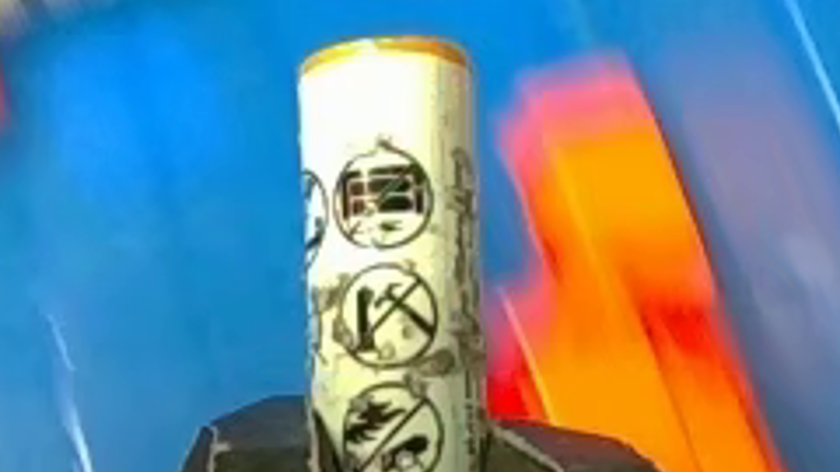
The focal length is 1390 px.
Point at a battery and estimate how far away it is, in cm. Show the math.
Position in the image: (393, 267)
Opposite edges: (314, 359), (482, 353)
Apparent span = sqrt((482 - 314)^2 + (359 - 353)^2) = 168 px
True span: about 1.3 cm
Depth = focal length * true span / apparent span = 1390 * 1.3 / 168 = 10.8 cm
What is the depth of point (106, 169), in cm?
22.8
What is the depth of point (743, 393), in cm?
20.1
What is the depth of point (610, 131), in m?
0.22
